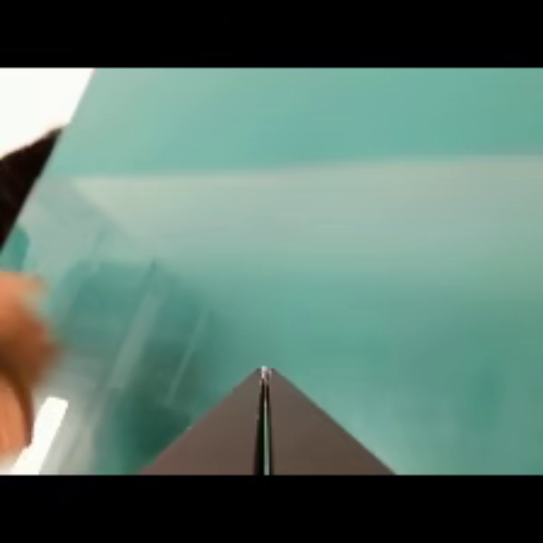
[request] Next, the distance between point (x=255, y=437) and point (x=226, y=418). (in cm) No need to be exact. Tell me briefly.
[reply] Just about 1 centimeter.
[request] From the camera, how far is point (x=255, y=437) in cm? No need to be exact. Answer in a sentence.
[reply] That's 13 centimeters.
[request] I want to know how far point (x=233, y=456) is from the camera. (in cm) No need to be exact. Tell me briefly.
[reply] Maybe 11 centimeters.
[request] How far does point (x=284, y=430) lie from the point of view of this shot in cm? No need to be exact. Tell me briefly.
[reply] Close to 12 centimeters.
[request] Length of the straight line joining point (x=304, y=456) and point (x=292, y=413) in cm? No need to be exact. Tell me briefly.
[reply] Close to 2 centimeters.
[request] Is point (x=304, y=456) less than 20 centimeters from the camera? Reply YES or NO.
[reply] YES.
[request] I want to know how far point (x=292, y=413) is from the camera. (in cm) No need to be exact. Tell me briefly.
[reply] Around 13 centimeters.
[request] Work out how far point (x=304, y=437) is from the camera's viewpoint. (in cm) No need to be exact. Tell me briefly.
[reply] Depth: 12 centimeters.
